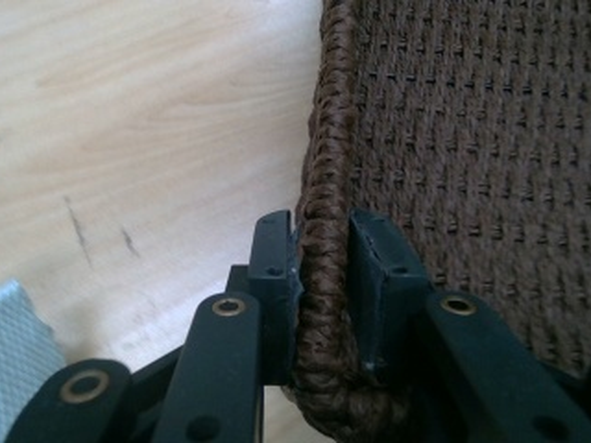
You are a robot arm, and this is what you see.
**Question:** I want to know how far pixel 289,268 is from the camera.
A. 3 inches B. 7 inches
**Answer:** A

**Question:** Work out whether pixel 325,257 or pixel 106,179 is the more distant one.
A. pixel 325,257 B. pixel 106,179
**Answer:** B

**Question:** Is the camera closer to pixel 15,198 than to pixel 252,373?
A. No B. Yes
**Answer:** A

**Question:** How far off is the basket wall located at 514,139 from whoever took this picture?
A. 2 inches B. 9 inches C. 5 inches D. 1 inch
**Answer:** B

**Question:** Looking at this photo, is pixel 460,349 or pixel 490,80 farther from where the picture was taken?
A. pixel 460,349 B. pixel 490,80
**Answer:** B

